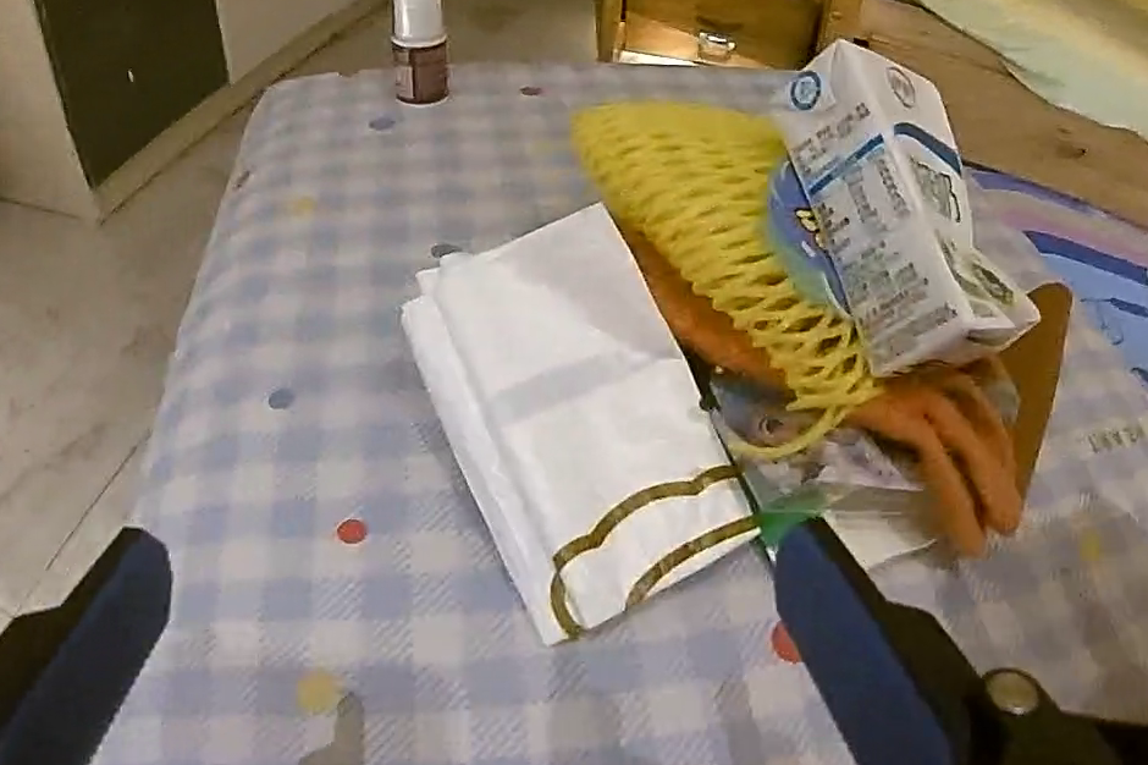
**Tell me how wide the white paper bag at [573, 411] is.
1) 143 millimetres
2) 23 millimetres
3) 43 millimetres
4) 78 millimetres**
4

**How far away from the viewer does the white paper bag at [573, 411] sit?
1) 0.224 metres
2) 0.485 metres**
1

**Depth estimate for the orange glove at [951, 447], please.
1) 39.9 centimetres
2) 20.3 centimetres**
2

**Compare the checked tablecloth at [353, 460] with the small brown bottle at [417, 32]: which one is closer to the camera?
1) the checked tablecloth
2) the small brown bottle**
1

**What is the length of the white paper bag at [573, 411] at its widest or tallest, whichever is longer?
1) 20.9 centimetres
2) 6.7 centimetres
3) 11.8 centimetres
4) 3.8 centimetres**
3

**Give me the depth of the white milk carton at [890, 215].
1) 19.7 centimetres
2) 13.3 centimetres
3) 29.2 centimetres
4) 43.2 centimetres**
1

